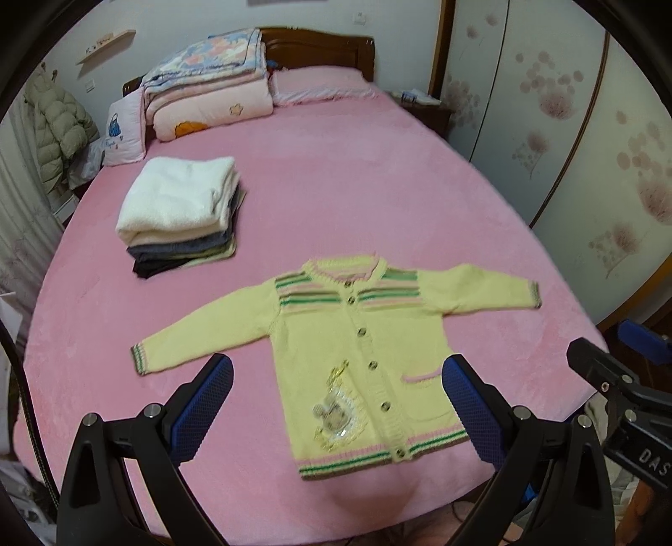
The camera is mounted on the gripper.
excess range of the spot at pixel [489, 177] relative to the spot at pixel [281, 94]	261 mm
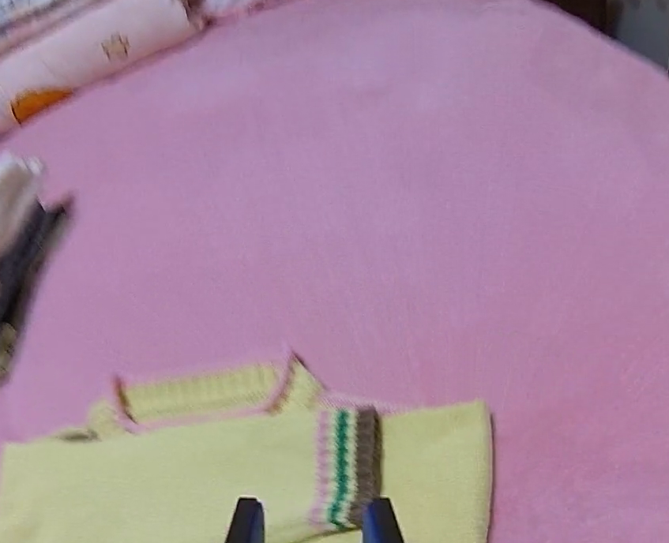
excess range of the spot at pixel [49, 33] relative to the spot at pixel [219, 271]	533 mm
